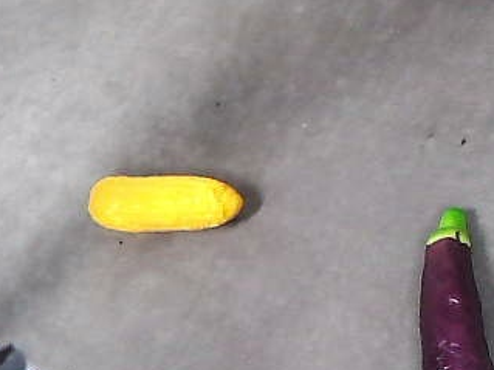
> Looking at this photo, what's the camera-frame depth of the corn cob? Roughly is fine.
About 50 cm from the camera.
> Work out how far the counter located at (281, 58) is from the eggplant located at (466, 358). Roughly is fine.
Around 30 cm, point to point.
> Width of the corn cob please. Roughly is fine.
roughly 4 cm
